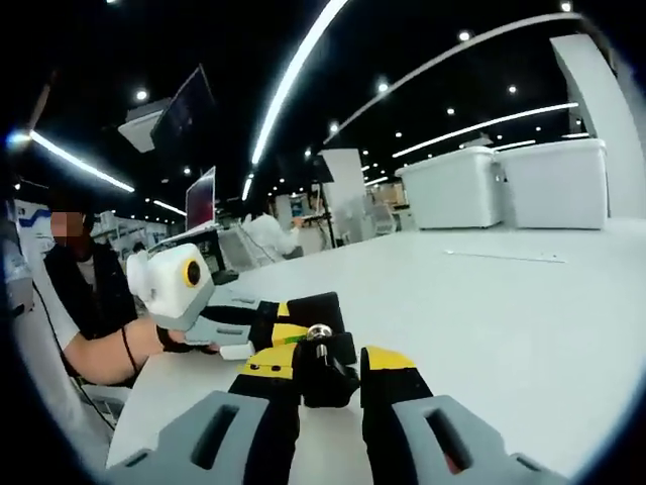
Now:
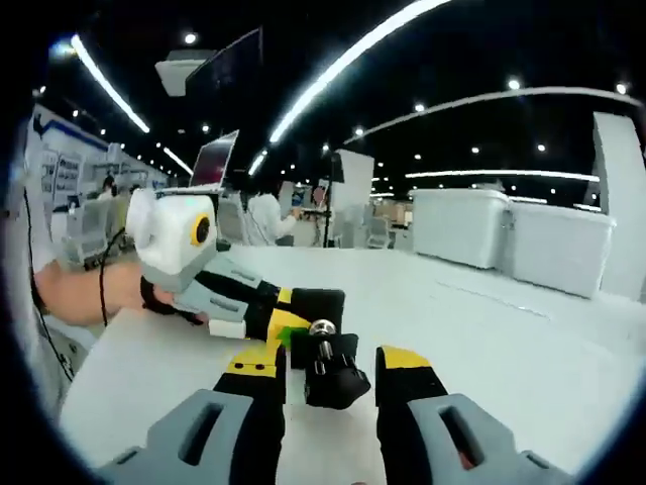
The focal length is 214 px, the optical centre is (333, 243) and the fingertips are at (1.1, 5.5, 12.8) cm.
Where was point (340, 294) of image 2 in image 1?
[333, 296]
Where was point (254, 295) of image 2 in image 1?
[256, 316]
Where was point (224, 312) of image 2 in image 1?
[231, 338]
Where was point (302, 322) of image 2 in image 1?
[301, 330]
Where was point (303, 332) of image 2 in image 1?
[302, 340]
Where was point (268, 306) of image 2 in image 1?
[270, 322]
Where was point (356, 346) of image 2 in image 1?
[352, 343]
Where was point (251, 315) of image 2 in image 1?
[255, 334]
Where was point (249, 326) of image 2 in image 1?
[255, 344]
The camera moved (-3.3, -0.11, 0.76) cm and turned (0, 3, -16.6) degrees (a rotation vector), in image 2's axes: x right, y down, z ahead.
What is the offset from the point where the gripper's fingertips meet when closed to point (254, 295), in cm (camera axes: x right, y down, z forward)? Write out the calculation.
Match in image 1: (256, 316)
Lens distortion: too large to triangulate
Depth by eye ≈ 18.0 cm
Right of the camera ≈ -7.1 cm
Down from the camera ≈ 4.7 cm
Offset = (right, down, depth) − fingertips = (-7.1, 4.7, 18.0) − (1.1, 5.5, 12.8) = (-8.2, -0.8, 5.2) cm
Between the fingers? no
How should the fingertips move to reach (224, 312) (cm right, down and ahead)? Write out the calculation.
Match in image 1: (231, 338)
Lens distortion: too large to triangulate
Depth by eye ≈ 14.8 cm
Right of the camera ≈ -8.7 cm
Down from the camera ≈ 5.5 cm
Offset = (right, down, depth) − fingertips = (-8.7, 5.5, 14.8) − (1.1, 5.5, 12.8) = (-9.8, 0.0, 2.0) cm
Between the fingers? no
